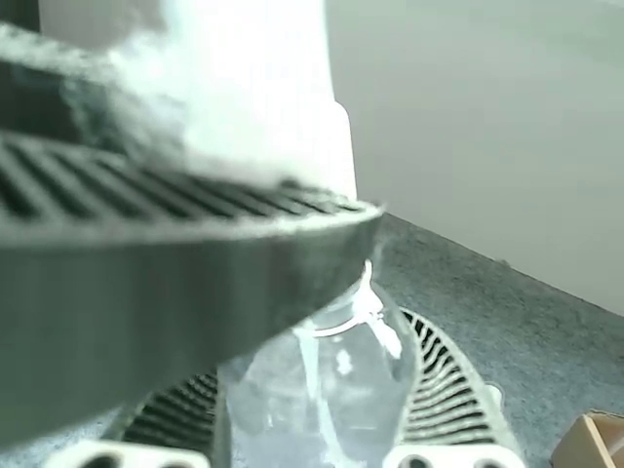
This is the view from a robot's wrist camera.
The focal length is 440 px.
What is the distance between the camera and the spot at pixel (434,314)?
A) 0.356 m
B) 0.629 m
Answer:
A
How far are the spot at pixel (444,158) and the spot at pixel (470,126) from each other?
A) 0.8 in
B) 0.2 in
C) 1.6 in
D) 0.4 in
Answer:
C
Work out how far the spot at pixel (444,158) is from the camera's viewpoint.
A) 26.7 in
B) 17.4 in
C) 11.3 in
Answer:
B
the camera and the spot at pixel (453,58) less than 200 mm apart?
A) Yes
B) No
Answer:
B
